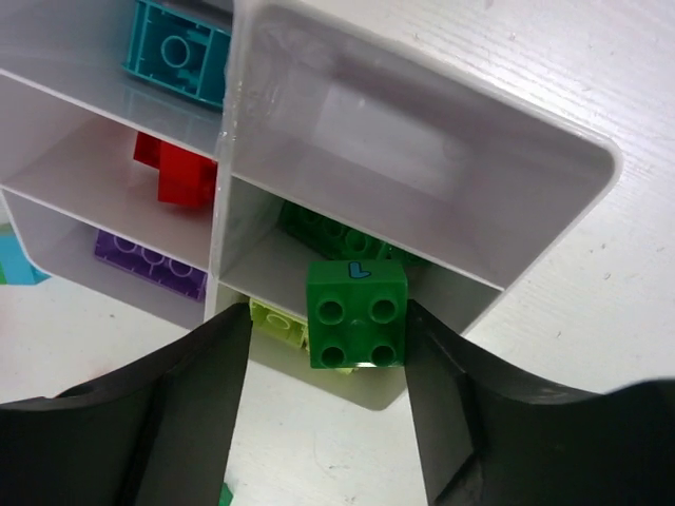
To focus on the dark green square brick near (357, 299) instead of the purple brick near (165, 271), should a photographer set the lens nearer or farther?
nearer
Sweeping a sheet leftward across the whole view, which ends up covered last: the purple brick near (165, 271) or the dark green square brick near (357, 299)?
the purple brick
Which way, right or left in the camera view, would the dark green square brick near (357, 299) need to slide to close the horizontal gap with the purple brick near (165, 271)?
left
